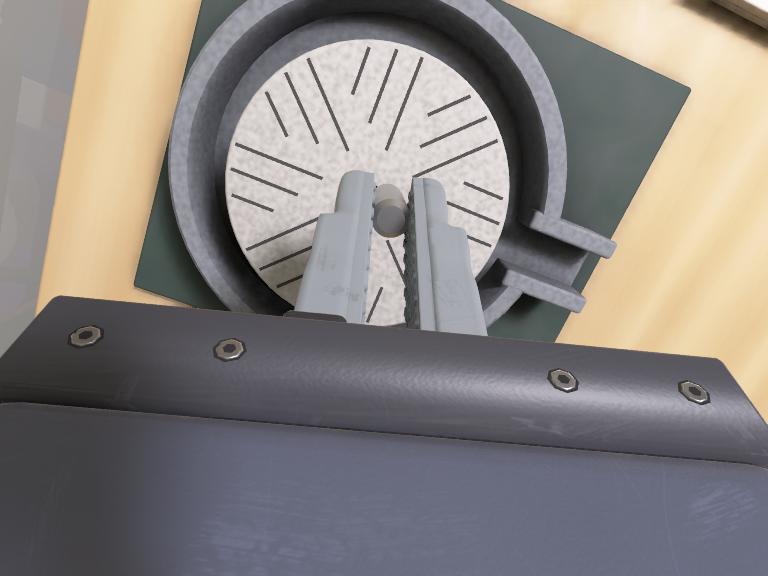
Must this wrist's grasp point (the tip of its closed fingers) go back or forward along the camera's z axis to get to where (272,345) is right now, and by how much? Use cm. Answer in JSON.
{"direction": "back", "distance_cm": 8.8}

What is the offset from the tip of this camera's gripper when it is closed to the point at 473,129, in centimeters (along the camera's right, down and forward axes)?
(3.7, -4.1, 5.2)

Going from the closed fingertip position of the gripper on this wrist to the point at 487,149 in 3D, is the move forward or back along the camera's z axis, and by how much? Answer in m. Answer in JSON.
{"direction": "forward", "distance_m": 0.054}

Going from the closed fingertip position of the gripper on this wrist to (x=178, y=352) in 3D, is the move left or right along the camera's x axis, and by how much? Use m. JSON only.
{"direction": "left", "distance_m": 0.032}

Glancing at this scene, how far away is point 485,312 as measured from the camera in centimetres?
27.0

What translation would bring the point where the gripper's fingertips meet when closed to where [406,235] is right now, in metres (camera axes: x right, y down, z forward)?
(0.005, 0.013, -0.014)

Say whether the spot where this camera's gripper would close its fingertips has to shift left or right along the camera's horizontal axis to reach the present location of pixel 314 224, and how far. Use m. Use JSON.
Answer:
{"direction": "left", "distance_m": 0.034}

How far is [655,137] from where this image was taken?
0.928ft

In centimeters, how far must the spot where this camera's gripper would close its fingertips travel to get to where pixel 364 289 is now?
6.1

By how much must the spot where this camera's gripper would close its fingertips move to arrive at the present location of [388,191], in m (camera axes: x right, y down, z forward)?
(-0.001, -0.003, -0.001)

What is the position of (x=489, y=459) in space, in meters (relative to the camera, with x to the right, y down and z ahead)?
(0.013, 0.022, 0.061)

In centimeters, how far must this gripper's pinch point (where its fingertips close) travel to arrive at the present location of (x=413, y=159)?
6.3

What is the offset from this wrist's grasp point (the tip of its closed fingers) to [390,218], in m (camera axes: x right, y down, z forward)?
(0.000, 0.008, -0.016)

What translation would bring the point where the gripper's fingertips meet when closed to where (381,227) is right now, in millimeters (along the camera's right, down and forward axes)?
(-3, 11, -16)

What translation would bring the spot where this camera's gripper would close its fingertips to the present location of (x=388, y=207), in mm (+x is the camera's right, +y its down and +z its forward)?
(-1, 5, -18)

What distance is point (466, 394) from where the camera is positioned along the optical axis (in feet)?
0.229

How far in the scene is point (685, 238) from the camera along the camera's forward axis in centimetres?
31.1

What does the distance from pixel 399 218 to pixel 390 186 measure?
34 mm
